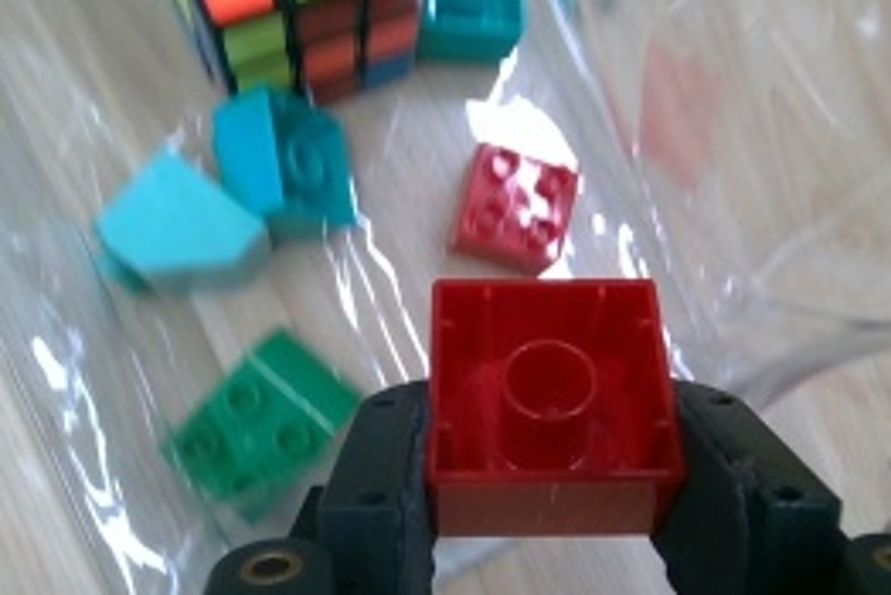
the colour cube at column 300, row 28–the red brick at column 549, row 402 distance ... 128mm
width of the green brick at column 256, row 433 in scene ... 30mm
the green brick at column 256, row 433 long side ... 47mm
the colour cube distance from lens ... 176mm
